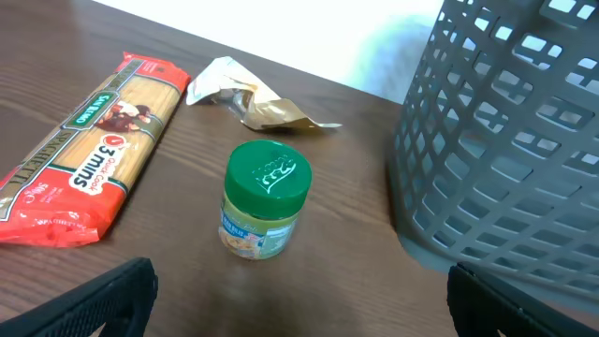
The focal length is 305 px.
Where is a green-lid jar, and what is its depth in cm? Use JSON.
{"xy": [267, 200], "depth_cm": 21.1}
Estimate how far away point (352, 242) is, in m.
0.310
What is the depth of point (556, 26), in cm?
16.4
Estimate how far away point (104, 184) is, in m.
0.249
